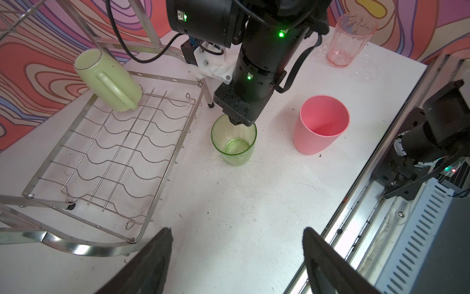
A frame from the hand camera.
Q1. To end up at the pinkish cup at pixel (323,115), should the pale-green handled ceramic mug be nudged left or right?
[A] left [B] right
A1. [B] right

Q2. Which horizontal side of the dish rack at pixel (100,179) does the robot's hand occupy in the photo?
[A] right [B] left
A2. [A] right

Q3. As the frame is displayed, does the pale-green handled ceramic mug sit down or up from the dish rack at pixel (100,179)?
[A] up [B] down
A3. [A] up

Q4. Does the pinkish cup need to move down or up in the image so that it reaches the dish rack at pixel (100,179)?
[A] down [B] up
A4. [A] down

